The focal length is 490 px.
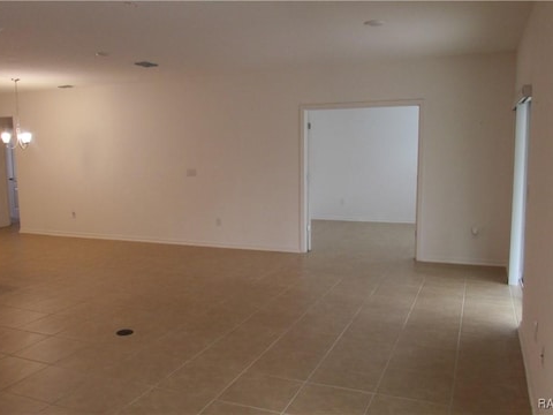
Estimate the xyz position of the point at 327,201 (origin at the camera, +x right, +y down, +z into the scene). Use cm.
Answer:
(104, -13, 1020)

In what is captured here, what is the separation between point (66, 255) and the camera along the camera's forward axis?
22.8ft

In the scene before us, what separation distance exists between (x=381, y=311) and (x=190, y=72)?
13.6 ft

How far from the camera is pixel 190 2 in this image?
363cm

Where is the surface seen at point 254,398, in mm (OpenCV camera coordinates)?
(-135, 1128, 2922)

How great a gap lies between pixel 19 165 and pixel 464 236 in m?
7.63

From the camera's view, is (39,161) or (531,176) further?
(39,161)

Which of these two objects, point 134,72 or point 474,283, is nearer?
point 474,283

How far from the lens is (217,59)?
588 centimetres

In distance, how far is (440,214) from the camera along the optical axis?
6379mm

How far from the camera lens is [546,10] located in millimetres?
3019

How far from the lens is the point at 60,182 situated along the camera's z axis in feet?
28.0

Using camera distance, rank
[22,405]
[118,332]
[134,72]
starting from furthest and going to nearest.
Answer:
1. [134,72]
2. [118,332]
3. [22,405]

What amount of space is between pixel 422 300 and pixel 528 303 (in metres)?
1.39

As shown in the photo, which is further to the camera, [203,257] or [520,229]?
[203,257]

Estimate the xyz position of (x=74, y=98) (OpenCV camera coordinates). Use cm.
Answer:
(-342, -184, 815)

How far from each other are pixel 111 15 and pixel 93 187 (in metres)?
4.91

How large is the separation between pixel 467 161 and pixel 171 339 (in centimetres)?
424

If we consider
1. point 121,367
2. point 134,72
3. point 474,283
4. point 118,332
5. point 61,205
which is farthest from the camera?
point 61,205

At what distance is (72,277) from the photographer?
225 inches

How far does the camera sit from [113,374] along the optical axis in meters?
3.20

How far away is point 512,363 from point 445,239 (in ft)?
10.2

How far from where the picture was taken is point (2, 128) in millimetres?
9567
